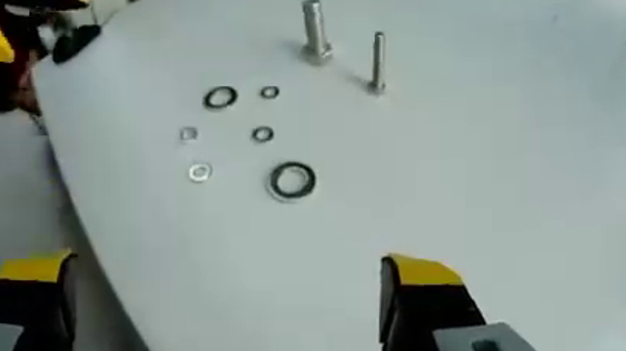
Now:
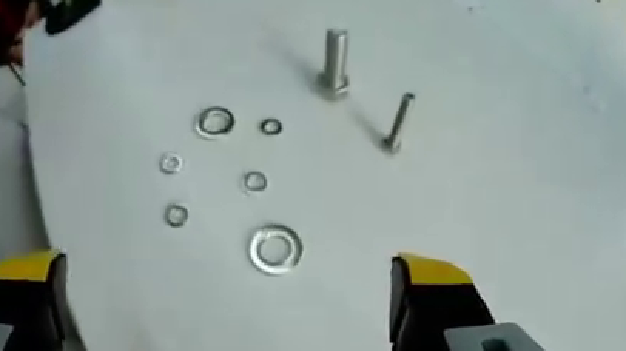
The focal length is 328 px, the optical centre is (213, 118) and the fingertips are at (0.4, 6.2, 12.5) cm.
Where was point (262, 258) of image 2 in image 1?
[280, 190]
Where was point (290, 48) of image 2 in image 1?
[277, 33]
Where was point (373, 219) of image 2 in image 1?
[372, 153]
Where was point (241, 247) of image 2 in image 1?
[260, 185]
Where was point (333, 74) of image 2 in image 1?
[316, 42]
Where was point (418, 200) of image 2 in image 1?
[408, 135]
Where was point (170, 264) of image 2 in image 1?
[197, 213]
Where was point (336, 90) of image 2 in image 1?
[321, 55]
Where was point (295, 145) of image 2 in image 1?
[293, 103]
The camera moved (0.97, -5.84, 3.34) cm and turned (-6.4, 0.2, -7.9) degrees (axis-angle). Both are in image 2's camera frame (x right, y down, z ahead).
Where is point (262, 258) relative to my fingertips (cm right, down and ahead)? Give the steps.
Match in image 1: (280, 190)
Lens distortion: too large to triangulate
Estimated depth: about 20.1 cm
Right of the camera: about 3.3 cm
Down from the camera: about 9.3 cm
From the fingertips = (right, down, depth) - fingertips = (3.3, 9.3, 20.1) - (0.4, 6.2, 12.5) = (2.9, 3.1, 7.6) cm
Between the fingers? no
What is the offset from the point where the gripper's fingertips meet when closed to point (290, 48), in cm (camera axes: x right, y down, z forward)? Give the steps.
Match in image 1: (277, 33)
Lens distortion: small
With the camera's turn undone = (277, 33) rotated by (6.4, -0.2, 7.9) degrees = (292, 3)
Shift in y = 3 - 48 = -45 px
Pixels from centre = 3 - 118 = -115 px
Depth = (focal length * move down - pixels from centre * move ahead) / shift = (328 * (-5.84) - (-115) * 3.34) / (-45) = (-1915.52 - (-384.1)) / (-45) = -1531.42 / (-45) = 34.0 cm
Right of the camera: about 8.4 cm
Down from the camera: about -7.5 cm
From the fingertips = (right, down, depth) - fingertips = (8.4, -7.5, 34.0) - (0.4, 6.2, 12.5) = (8.0, -13.7, 21.5) cm
Between the fingers? no
